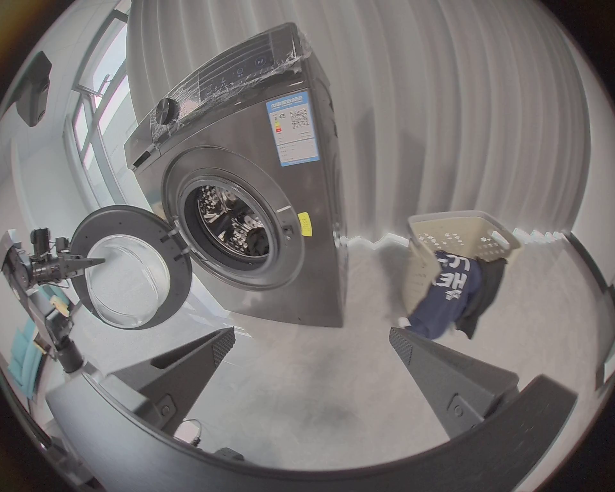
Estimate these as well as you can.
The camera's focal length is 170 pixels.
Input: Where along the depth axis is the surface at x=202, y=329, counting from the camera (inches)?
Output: It's 27.8 in away.
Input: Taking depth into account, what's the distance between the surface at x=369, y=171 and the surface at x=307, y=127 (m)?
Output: Straight line: 0.625 m.
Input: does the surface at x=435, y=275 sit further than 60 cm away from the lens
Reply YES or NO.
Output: NO.
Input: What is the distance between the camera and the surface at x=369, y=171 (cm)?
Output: About 74.0 cm.
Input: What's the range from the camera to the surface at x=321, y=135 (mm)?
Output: Looks like 233 mm.
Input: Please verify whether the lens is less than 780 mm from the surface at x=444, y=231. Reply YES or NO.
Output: YES.
